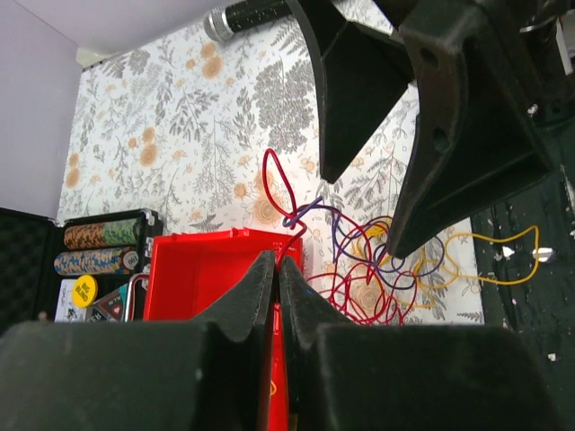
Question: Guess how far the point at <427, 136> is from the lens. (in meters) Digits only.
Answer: 0.132

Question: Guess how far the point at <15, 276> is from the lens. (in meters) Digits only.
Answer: 0.552

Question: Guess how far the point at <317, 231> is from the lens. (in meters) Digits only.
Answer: 0.430

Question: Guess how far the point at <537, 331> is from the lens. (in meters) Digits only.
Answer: 0.316

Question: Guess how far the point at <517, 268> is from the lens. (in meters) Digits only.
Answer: 0.334

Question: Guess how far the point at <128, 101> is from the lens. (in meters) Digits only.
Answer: 0.663

